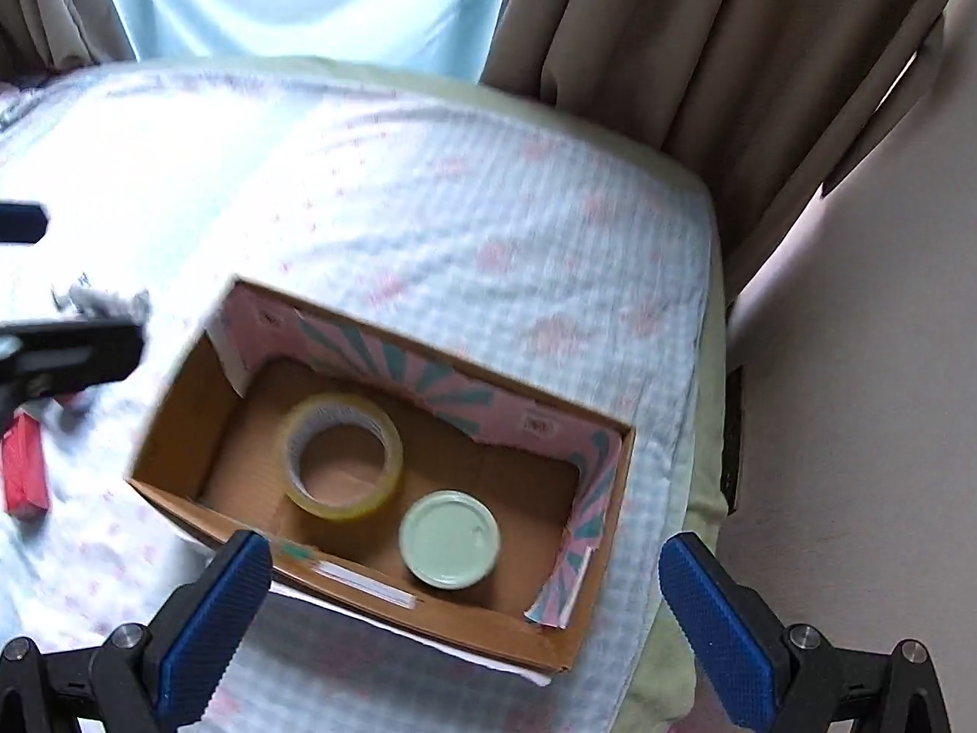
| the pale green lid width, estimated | 69 millimeters. |
